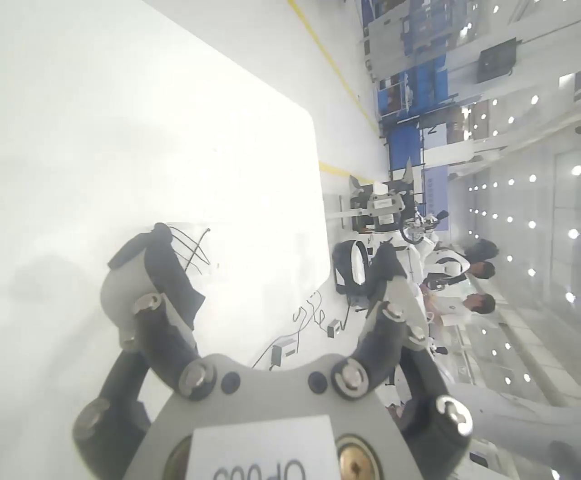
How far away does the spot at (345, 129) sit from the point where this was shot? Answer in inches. Roughly 129.9 inches from the viewpoint.
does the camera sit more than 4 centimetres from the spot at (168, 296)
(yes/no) yes
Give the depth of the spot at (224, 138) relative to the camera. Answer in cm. Looks like 38.8 centimetres.
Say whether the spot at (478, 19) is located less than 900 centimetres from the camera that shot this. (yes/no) yes
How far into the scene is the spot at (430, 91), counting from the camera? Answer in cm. 472.4 centimetres.
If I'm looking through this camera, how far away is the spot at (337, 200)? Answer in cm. About 288.8 centimetres.
